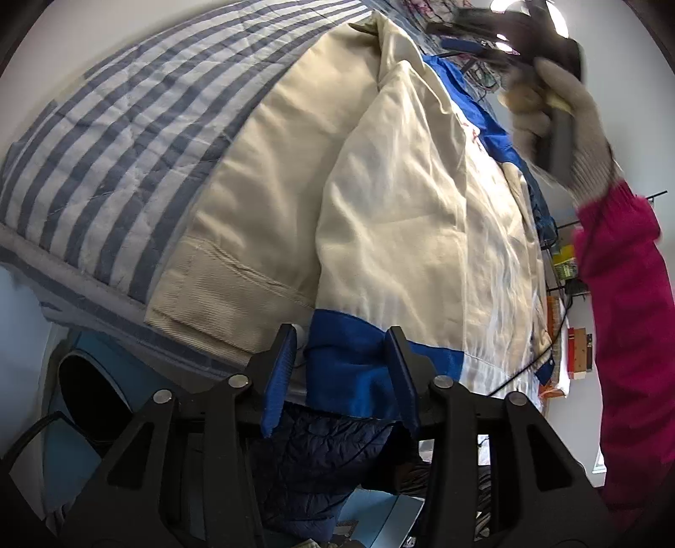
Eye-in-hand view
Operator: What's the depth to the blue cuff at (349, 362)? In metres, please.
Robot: Its depth is about 0.126 m.
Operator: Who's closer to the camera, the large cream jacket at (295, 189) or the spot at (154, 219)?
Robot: The spot at (154, 219) sits closer.
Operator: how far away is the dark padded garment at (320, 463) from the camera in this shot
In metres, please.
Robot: I'd estimate 0.374 m.
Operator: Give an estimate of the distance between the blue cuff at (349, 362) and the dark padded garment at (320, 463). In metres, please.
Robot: ~0.406 m
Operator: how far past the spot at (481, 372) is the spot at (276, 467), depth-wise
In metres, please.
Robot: I'd say 0.053 m.
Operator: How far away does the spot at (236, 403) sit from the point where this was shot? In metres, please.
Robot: Maybe 0.072 m.
